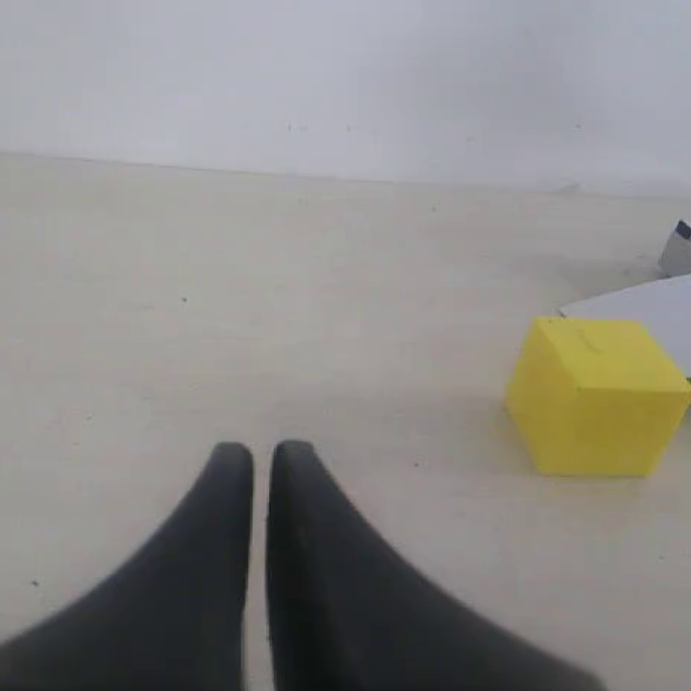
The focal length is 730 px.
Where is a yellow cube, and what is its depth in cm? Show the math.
Location: (597, 397)
Endpoints: (597, 473), (601, 320)
Apparent size = sqrt((601 - 597)^2 + (473 - 320)^2) = 153 px
Actual size ≈ 8.1 cm
Distance = focal length * actual size / apparent size = 730 * 8.1 / 153 = 38.6 cm
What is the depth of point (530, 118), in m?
0.682
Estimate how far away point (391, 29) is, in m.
0.627
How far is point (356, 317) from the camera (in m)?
0.497
